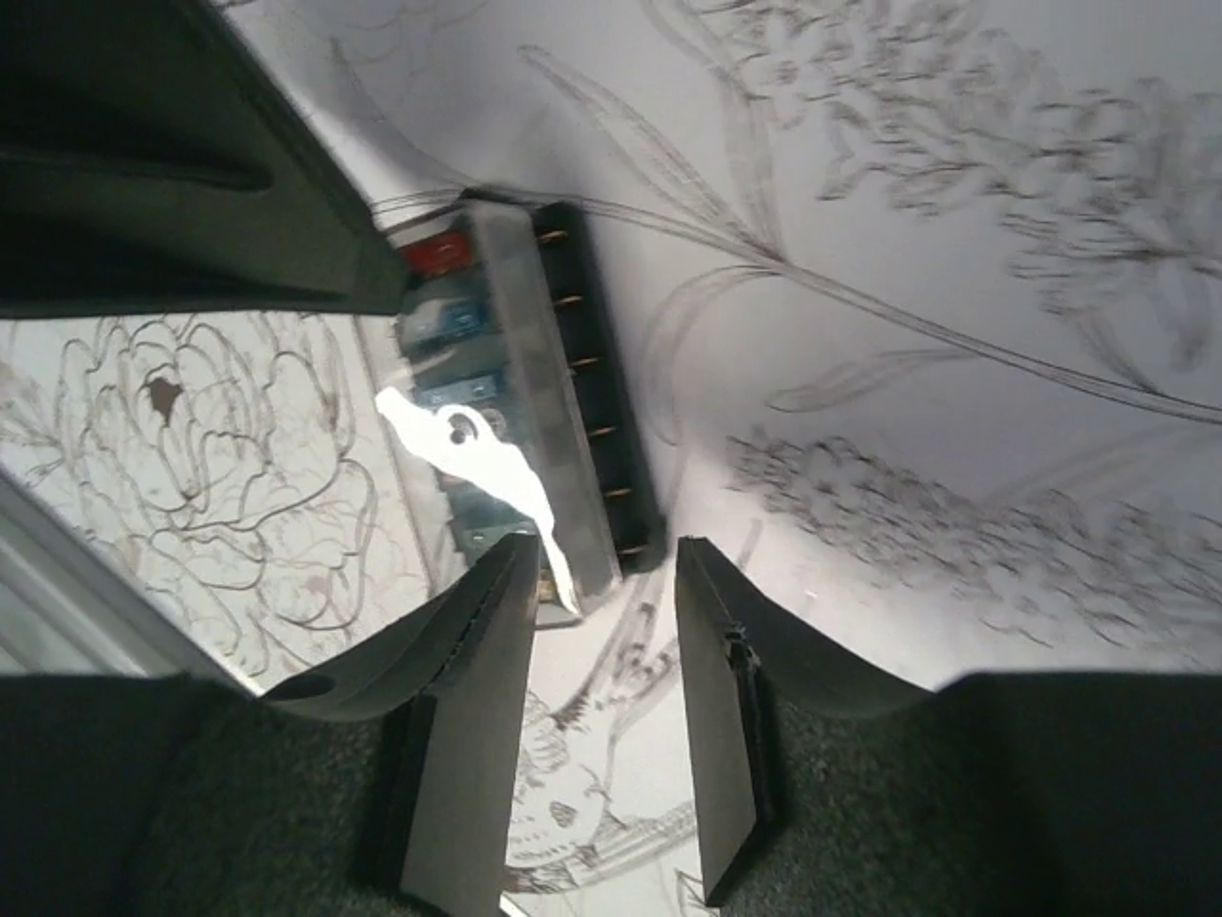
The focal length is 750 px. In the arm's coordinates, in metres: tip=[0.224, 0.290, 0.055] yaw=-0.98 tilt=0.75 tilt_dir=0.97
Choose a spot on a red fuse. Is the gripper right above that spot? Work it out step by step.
Red fuse: at (443, 253)
Going straight down, the gripper lands at: (656, 498)
Gap right in the picture ≈ -0.038 m
Gap up in the picture ≈ 0.060 m
Picture right, in the arm's axes = (cos(yaw), sin(yaw)) = (cos(-0.98), sin(-0.98)) = (0.557, -0.830)
Picture up, in the arm's axes = (-sin(yaw), cos(yaw)) = (0.830, 0.557)
Move = gap right × picture right + gap up × picture up = -0.038 × (0.557, -0.830) + 0.060 × (0.830, 0.557) = (0.029, 0.065) m
New position = tip + move = (0.224, 0.290) + (0.029, 0.065) = (0.253, 0.355) m
Length of the move = √(0.029² + 0.065²) = 0.071 m
Lined up (within 0.02 m)? 0.071 ≥ 0.02, so no
